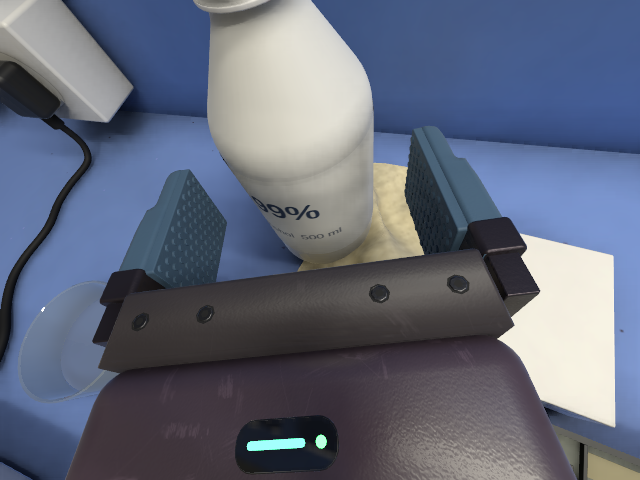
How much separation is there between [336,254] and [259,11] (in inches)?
5.17

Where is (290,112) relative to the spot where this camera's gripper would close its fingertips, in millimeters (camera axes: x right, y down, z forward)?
(-3, -15, -39)

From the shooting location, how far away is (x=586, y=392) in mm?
124

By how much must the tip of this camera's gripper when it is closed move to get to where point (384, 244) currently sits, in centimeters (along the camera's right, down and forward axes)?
(5.0, 3.0, 5.2)

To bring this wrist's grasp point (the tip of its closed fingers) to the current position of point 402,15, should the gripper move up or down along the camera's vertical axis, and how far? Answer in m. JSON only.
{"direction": "up", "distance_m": 0.106}

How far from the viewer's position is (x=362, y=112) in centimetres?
10.2

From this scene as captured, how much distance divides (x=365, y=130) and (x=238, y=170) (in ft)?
0.178

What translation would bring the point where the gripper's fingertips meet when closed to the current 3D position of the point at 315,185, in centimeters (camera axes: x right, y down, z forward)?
(0.5, 0.5, -1.7)

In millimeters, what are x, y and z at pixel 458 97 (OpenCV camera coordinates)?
(101, -104, 197)

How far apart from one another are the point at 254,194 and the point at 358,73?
66mm

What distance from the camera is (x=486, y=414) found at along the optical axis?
0.047 meters

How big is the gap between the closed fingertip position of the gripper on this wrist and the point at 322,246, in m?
0.049

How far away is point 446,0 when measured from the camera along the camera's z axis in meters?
0.149

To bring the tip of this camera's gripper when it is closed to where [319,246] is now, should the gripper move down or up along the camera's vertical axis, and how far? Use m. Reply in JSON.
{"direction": "down", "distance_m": 0.031}

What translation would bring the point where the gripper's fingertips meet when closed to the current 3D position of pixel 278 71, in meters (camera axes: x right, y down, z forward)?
(-0.006, -0.025, -0.045)

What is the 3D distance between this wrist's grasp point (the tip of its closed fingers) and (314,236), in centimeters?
3.5

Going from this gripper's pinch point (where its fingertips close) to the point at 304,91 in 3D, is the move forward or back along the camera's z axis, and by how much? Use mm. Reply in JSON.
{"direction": "back", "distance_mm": 40}

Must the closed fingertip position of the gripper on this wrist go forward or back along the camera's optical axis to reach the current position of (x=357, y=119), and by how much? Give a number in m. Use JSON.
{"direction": "back", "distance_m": 0.027}

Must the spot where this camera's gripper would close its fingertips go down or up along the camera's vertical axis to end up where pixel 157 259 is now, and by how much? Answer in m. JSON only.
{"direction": "down", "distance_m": 0.034}

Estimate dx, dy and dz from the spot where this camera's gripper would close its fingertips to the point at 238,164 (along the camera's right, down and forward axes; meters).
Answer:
(-0.025, -0.002, -0.021)
